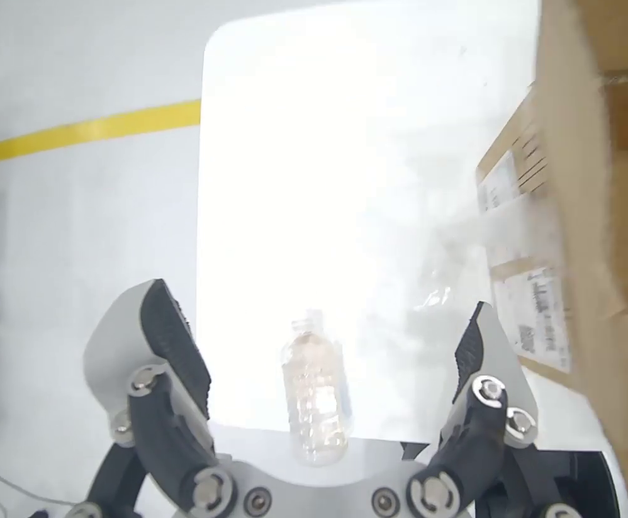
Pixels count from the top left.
Pick the farther one: the point at x=316, y=70 or the point at x=323, y=394.
Answer:
the point at x=316, y=70
Pick the farther one: the point at x=274, y=465 or the point at x=32, y=348.
Answer:
the point at x=32, y=348
How far back from the lens is the point at x=277, y=148? A rough figure will do.
Answer:
~44 centimeters
Okay, the point at x=50, y=302 versus the point at x=330, y=479: which one's closer to the camera?
Answer:
the point at x=330, y=479
